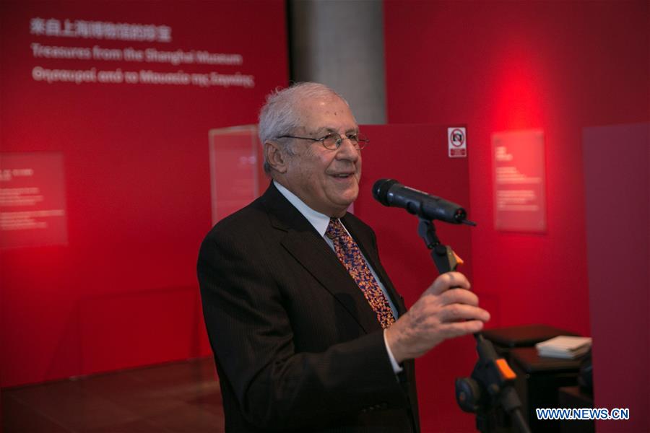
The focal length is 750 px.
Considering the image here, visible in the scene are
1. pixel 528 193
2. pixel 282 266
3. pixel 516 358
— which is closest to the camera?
pixel 282 266

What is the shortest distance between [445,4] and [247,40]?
201 cm

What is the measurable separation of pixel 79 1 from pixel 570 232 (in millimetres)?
4522

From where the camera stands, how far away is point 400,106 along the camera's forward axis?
724cm

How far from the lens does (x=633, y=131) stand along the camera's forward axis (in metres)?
2.04

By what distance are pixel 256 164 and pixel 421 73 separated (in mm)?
1920

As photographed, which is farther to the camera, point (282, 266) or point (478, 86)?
point (478, 86)

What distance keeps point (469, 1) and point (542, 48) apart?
959 mm

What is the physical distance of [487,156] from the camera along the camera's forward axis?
629cm

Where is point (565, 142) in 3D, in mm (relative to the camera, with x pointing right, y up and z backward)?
(1766, 544, -5516)

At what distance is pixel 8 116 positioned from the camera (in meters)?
6.21

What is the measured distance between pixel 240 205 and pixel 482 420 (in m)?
4.87

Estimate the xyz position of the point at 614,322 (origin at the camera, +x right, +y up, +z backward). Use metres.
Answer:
(0.83, -0.31, -2.16)

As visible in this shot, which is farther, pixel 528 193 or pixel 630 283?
pixel 528 193

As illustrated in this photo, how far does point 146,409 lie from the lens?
17.8 ft

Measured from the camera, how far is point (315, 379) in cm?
154

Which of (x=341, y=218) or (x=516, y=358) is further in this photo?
(x=516, y=358)

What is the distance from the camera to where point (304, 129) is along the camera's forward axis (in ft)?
6.09

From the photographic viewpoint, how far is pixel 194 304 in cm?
712

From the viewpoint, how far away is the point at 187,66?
7070mm

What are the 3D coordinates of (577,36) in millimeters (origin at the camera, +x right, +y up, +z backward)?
(1811, 1293, -5383)

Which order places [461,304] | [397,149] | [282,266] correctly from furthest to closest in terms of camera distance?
[397,149] > [282,266] > [461,304]

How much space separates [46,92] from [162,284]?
1.99m
